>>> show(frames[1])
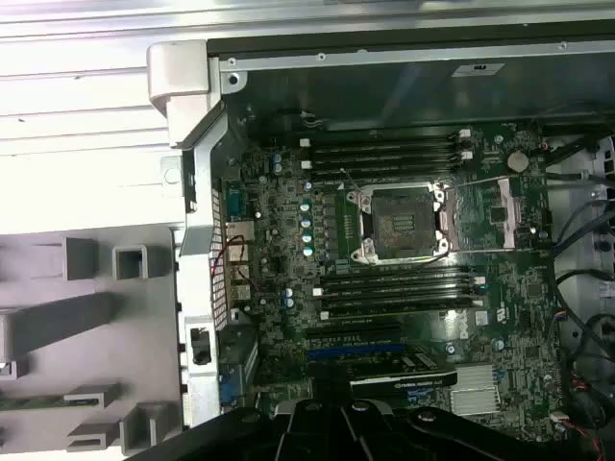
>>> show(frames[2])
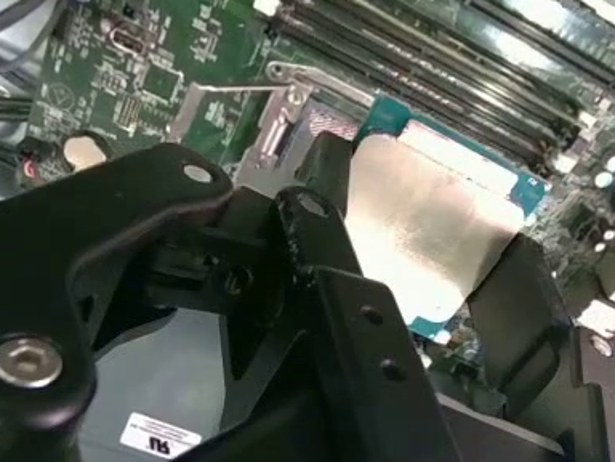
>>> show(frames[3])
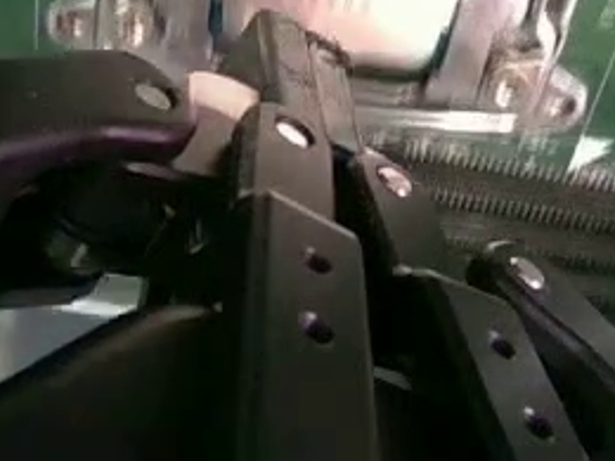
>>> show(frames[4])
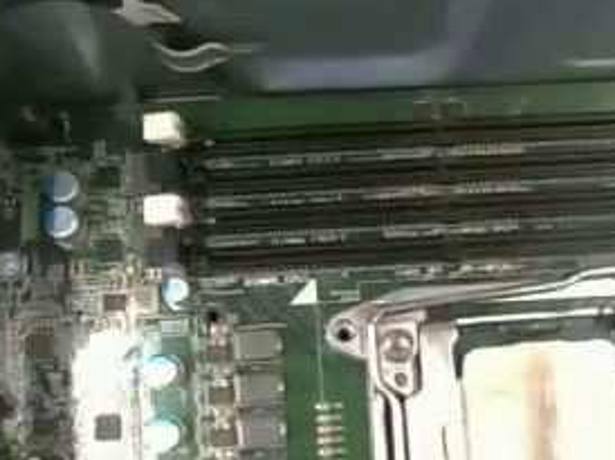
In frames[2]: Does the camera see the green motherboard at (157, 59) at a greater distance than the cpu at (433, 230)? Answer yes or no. Yes.
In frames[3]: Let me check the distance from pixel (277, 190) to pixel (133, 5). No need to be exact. 8 cm.
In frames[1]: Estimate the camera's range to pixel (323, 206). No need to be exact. 36 cm.
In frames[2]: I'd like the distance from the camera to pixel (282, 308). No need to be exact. 10 cm.
